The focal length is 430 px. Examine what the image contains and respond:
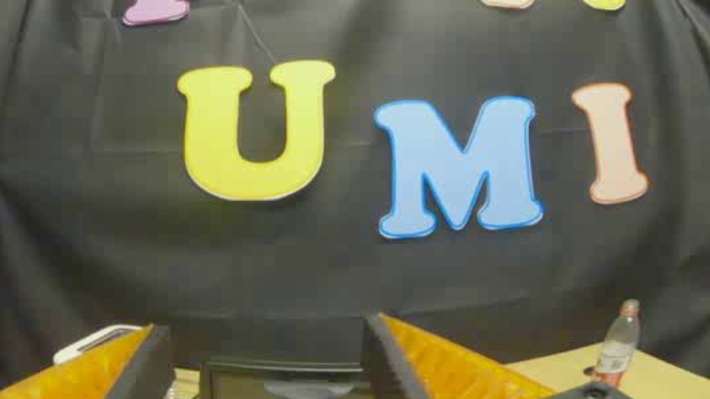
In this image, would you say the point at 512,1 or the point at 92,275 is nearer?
the point at 92,275

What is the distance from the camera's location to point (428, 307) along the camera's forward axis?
87.3 cm

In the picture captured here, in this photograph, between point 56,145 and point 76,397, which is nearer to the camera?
point 76,397

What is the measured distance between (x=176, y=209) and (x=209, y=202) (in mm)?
76

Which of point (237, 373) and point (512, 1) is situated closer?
point (237, 373)

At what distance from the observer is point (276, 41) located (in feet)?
2.970

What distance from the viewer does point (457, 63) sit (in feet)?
3.058

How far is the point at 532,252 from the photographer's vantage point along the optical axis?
2.931ft

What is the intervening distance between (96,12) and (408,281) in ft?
3.586

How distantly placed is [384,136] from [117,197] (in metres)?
0.608

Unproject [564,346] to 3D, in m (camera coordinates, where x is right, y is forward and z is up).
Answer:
(0.516, 0.876, -0.409)

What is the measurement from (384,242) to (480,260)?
0.710ft

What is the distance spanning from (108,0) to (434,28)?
871 millimetres

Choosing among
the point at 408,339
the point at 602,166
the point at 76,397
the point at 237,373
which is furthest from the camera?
the point at 602,166

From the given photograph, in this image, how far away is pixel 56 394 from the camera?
85mm

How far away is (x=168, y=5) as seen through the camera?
0.905 meters

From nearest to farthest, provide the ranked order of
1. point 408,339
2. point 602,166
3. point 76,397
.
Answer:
point 76,397 → point 408,339 → point 602,166

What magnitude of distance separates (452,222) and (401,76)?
0.381 metres

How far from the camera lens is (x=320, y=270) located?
2.845 feet

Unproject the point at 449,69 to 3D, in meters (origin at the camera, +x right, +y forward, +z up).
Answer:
(0.230, 0.929, 0.327)

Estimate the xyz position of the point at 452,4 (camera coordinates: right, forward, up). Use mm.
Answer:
(270, 946, 532)

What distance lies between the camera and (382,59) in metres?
0.923

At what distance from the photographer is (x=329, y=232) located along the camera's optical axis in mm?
875
